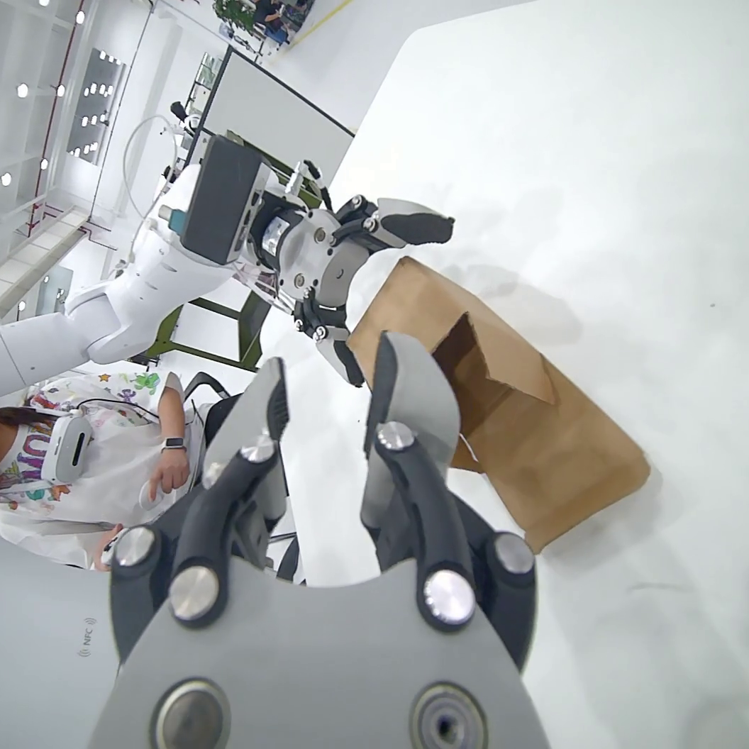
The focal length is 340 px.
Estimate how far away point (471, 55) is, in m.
0.358
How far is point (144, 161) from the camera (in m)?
4.499
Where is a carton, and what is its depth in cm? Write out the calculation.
Location: (552, 453)
Edge pixels: (379, 291), (598, 510)
Size in the image = √((598 − 379)² + (510 − 291)²) = 310 px
Physical size ≈ 18.5 cm
Depth = focal length × physical size ÷ size in the image = 340 × 18.5 ÷ 310 = 20.3 cm
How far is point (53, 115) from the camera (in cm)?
449.3
